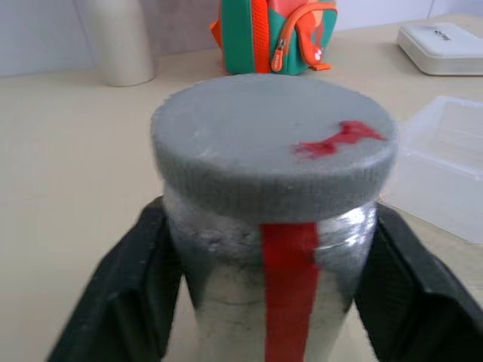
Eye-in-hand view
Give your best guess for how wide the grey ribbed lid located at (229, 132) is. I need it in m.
It's about 0.045 m across.
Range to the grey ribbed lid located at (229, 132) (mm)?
I'd say 58 mm.
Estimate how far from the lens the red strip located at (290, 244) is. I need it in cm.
5.5 cm.
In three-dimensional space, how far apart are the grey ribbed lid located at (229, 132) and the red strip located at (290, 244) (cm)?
About 2.4 cm.
